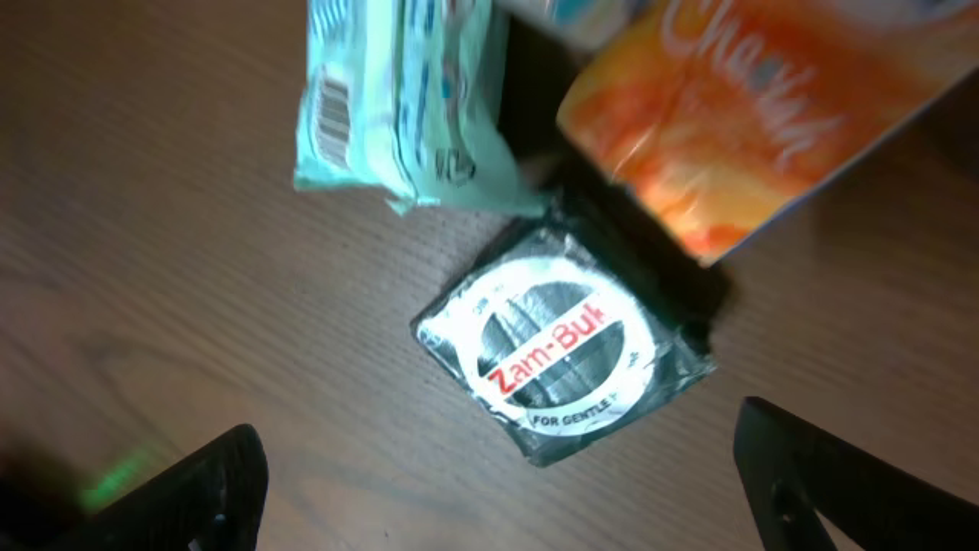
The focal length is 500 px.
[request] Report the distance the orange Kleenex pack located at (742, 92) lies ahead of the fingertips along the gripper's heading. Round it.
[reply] Along the gripper's pointing direction, the orange Kleenex pack located at (742, 92) lies ahead of the fingertips by 3 cm.
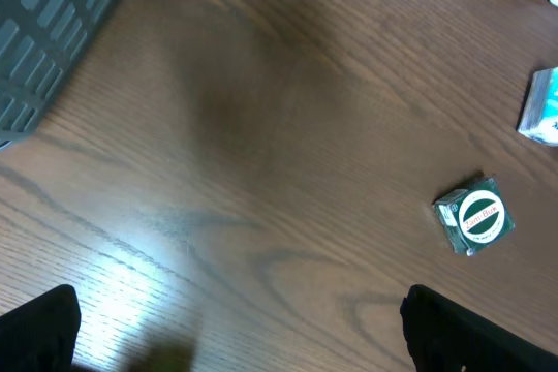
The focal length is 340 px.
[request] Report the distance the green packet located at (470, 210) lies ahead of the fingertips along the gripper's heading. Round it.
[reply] Along the gripper's pointing direction, the green packet located at (470, 210) lies ahead of the fingertips by 23 cm.
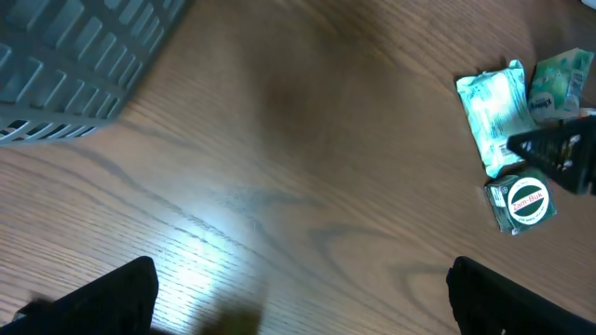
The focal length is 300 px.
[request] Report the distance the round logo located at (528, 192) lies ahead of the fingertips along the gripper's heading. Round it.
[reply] Along the gripper's pointing direction, the round logo located at (528, 192) lies ahead of the fingertips by 24 cm.
